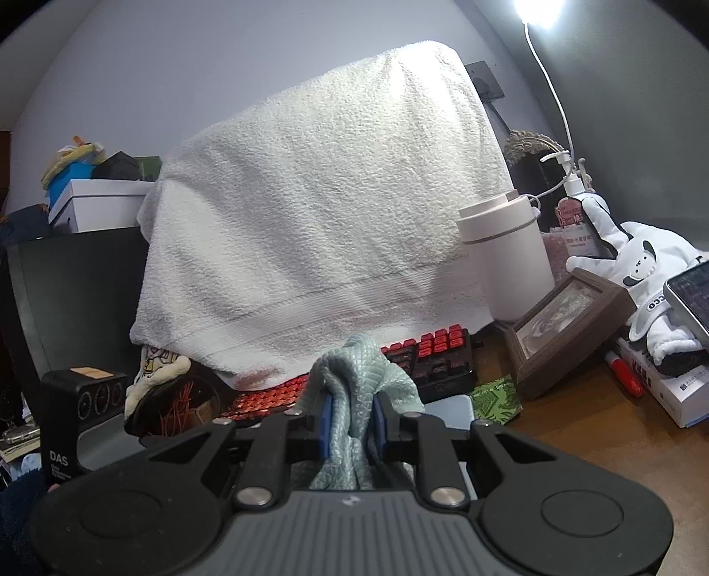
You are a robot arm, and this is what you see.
**How far is the white towel at (319,213) located from the cloth at (359,377)? Answer in mm. A rough figure will do. Number only.**
353

**What's the range from the camera to the cloth at (359,377)? Answer in mm. A rough figure will do. Number only.**
125

**Answer this for the image: the surface at (496,317) closer to the camera than the white towel at (319,213)? Reply YES or NO.**
YES

**Is the surface at (571,144) further away from the camera than the surface at (392,256)? Reply YES or NO.**
NO

**Depth reading at the surface at (294,270)? Answer in mm. A rough figure will do. Number only.**
453

**Is the camera closer to the surface at (295,338) than to the surface at (298,427)? Reply YES or NO.**
NO

**What's the camera's distance to the surface at (231,144)? Answer in mm. A rough figure will do. Number only.**
414

